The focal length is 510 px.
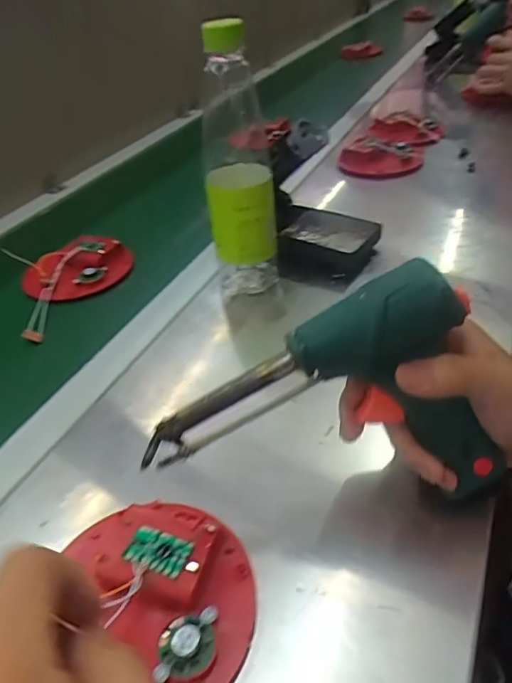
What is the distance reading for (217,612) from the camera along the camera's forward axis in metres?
0.267

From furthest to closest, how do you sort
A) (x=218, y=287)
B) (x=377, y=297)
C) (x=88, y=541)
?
(x=218, y=287) → (x=88, y=541) → (x=377, y=297)

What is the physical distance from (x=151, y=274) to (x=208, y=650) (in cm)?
62.7

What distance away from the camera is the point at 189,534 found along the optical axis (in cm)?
29.0

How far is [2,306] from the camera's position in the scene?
57.4 centimetres

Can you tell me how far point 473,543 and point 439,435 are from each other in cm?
9.0

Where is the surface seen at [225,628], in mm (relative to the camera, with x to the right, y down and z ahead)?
(-16, 147, 263)

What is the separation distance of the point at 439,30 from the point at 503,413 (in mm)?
1475

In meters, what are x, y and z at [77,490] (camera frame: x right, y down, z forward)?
(-0.122, 0.102, 0.349)

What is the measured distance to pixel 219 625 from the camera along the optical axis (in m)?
0.263

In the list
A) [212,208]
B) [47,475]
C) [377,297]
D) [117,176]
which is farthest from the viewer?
[117,176]

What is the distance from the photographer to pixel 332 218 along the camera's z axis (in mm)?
591

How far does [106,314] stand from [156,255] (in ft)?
0.746

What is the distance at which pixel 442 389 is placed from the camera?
0.262m

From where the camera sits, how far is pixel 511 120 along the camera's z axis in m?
0.961

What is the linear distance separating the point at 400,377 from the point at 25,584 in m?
0.189

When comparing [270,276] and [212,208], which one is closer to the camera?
[212,208]

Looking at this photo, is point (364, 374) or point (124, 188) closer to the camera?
point (364, 374)

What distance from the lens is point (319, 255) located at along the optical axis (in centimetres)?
53.4

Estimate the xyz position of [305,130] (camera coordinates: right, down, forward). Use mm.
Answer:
(50, -214, 521)

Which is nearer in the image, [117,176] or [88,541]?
[88,541]

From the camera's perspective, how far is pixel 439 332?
27.3 cm

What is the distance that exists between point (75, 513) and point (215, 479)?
109 mm
